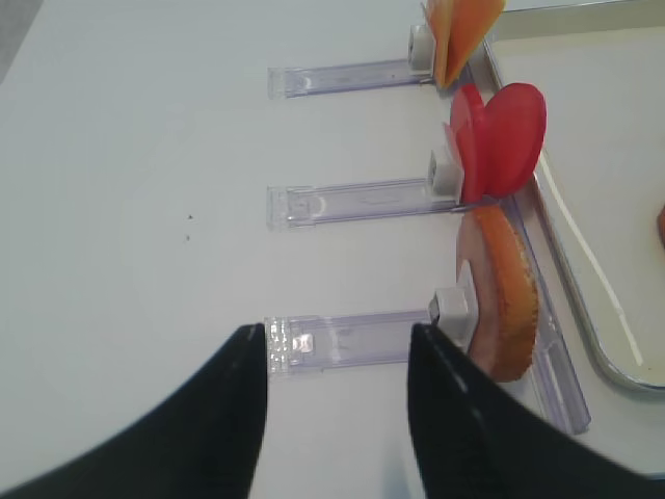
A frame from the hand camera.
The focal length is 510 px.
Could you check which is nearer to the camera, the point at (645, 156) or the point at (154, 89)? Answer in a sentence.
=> Between the point at (645, 156) and the point at (154, 89), the one more in the foreground is the point at (645, 156).
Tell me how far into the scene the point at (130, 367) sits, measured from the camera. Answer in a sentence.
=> Looking through the camera, the point at (130, 367) is about 34.9 centimetres away.
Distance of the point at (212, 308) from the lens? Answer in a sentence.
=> From where the picture was taken, the point at (212, 308) is about 36.8 centimetres away.
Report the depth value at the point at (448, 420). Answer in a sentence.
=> From where the picture was taken, the point at (448, 420) is about 8.8 centimetres away.
